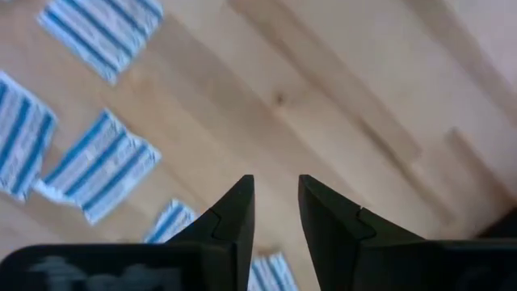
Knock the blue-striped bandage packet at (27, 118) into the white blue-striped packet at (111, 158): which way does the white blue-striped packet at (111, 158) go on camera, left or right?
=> right
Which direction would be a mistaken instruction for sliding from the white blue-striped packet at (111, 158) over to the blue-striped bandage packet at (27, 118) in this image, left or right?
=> right
